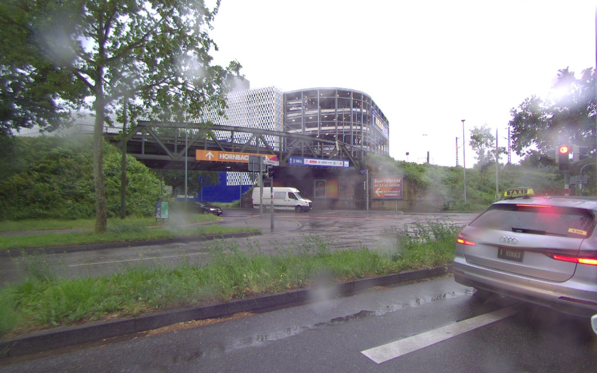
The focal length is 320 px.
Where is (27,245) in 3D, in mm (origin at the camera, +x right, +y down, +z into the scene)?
(-7842, 1633, 9196)

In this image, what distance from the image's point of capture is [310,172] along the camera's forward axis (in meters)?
46.7

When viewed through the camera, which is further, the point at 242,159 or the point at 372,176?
the point at 372,176

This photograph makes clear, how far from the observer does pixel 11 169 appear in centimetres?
1865

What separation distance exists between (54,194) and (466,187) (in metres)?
41.5

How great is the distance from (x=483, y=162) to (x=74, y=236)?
5052 centimetres

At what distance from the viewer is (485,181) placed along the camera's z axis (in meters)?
48.8

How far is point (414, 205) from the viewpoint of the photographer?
3922 cm

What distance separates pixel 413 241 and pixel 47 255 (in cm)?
1027

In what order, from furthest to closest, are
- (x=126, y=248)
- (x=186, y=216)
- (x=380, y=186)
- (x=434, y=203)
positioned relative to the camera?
1. (x=380, y=186)
2. (x=434, y=203)
3. (x=186, y=216)
4. (x=126, y=248)

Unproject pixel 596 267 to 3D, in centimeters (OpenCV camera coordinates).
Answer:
(599, 157, 642)

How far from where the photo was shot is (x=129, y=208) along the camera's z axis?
21279mm

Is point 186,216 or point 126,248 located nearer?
point 126,248

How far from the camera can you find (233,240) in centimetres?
1340

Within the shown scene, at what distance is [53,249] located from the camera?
30.6ft

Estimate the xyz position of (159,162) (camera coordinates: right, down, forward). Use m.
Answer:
(-17.04, -2.79, 39.22)

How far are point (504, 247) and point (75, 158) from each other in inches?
1117

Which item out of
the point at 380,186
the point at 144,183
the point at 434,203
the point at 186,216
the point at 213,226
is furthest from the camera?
the point at 380,186

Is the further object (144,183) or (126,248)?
(144,183)

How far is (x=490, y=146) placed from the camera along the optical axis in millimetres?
46375

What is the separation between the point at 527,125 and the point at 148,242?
6549cm

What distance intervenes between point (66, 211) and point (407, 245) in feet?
67.2

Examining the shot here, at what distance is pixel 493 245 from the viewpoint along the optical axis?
13.0 feet
